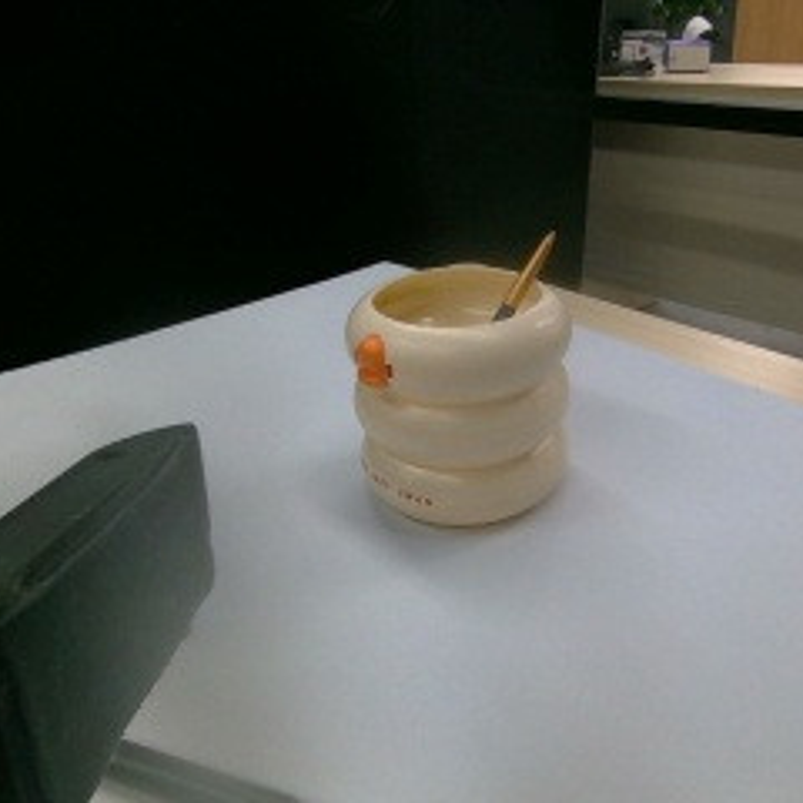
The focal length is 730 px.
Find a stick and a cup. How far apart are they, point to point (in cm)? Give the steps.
Stick: pixel (526, 279), depth ≈ 34.3 cm
Cup: pixel (460, 393), depth ≈ 30.0 cm
Gap in the image plane ≈ 6.2 cm
Depth gap = 34.3 − 30.0 = 4.3 cm
Distance = √(gap in the image plane² + depth gap²) = √(6.2² + 4.3²) = 7.5 cm
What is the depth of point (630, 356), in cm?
50.0
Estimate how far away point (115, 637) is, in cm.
6.5
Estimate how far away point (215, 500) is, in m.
0.367
